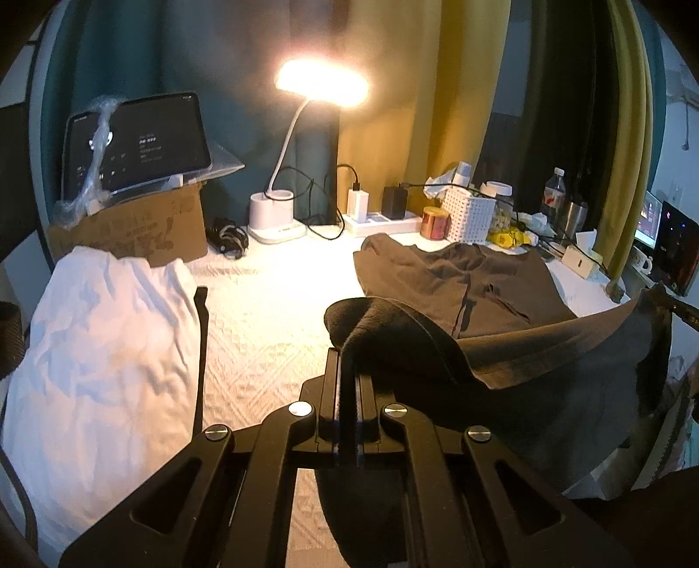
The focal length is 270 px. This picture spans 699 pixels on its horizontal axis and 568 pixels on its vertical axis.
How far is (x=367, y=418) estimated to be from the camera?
0.073m

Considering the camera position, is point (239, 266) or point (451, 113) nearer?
point (239, 266)

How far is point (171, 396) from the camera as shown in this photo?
0.611ft

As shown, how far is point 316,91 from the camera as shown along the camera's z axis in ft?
1.017

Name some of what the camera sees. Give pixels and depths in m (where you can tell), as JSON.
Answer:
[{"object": "white textured table", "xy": [262, 315], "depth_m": 0.315}, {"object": "crumpled white cloth garment", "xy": [101, 350]}, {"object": "dark tablet", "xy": [136, 144]}, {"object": "dark brown cloth garment", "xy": [459, 280], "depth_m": 0.390}, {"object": "white gooseneck desk lamp", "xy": [280, 210], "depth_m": 0.490}, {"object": "brown cardboard box", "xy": [144, 227], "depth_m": 0.299}]

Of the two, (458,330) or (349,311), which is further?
(458,330)

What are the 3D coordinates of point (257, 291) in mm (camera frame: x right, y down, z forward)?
(-123, 3, 352)

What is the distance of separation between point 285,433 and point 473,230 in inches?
22.55

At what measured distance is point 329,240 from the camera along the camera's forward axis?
1.652 ft

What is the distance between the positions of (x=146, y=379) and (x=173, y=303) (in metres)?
0.106

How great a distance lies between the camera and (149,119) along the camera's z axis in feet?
0.881

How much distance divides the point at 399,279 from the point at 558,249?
514mm

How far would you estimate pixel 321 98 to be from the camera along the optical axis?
33.0cm

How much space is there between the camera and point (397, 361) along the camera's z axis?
0.373ft

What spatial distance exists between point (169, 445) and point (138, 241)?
0.295m

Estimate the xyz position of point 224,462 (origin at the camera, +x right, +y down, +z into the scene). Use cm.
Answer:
(-3.2, 4.6, 5.5)

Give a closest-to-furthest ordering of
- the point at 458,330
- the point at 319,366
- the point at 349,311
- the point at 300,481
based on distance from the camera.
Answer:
the point at 349,311
the point at 300,481
the point at 319,366
the point at 458,330

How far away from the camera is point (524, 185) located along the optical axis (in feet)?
3.048
